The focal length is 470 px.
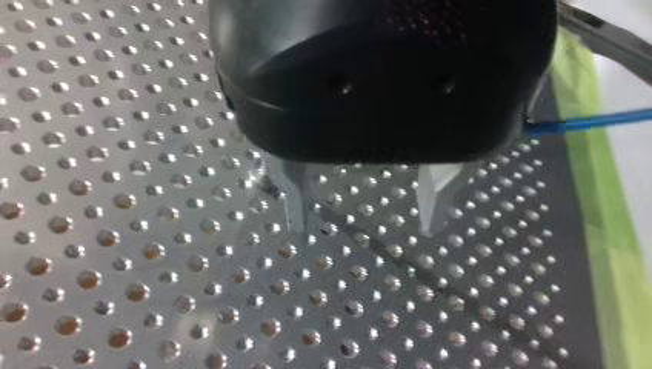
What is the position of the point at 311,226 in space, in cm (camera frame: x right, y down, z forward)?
(-1.1, 1.5, 25.1)

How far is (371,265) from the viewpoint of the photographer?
25.4cm

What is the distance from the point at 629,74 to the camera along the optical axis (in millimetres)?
459

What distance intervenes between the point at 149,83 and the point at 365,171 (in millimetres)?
132

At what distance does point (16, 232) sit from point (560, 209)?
0.325 meters

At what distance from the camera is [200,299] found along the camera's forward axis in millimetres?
212

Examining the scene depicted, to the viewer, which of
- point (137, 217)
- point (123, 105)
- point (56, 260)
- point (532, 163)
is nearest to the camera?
point (56, 260)

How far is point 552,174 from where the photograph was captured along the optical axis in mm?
350

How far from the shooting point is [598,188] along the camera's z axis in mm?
361

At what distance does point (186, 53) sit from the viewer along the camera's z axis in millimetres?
277

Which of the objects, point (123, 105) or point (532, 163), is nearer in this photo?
point (123, 105)

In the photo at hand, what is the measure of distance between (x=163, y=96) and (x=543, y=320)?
0.254 meters

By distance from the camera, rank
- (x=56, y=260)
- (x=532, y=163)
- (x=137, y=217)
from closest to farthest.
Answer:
(x=56, y=260) → (x=137, y=217) → (x=532, y=163)

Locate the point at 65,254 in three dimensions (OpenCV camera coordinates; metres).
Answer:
(-0.114, 0.024, 0.201)

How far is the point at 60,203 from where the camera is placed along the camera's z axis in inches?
8.26

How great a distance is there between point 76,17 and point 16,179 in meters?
0.106

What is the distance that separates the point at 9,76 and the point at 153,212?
99 millimetres

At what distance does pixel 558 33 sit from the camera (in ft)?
1.486

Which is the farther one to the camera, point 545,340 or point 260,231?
point 545,340

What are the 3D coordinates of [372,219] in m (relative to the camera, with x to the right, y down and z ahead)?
(0.024, 0.012, 0.270)

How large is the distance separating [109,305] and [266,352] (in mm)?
70

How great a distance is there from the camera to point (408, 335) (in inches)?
9.52

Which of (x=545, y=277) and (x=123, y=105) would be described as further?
(x=545, y=277)
